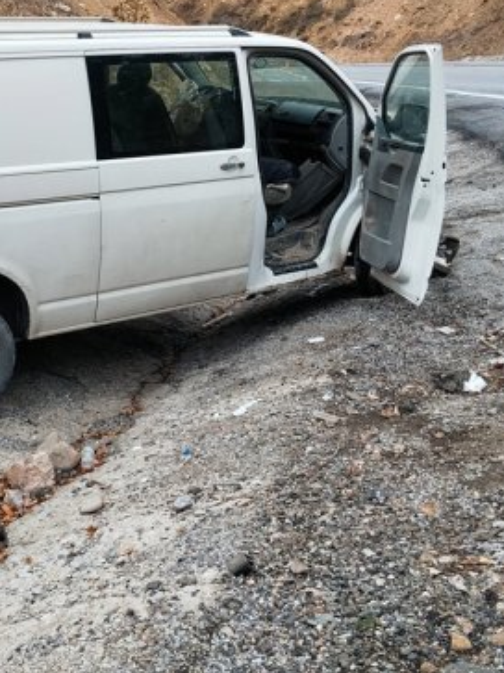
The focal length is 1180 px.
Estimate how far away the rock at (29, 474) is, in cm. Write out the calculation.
Edges: (3, 474), (55, 474)
True size: about 26.1 cm
Size in pixels = 55 - 3 = 52 px
Depth = focal length * true size / size in pixels = 1180 * 26.1 / 52 = 592.3 cm
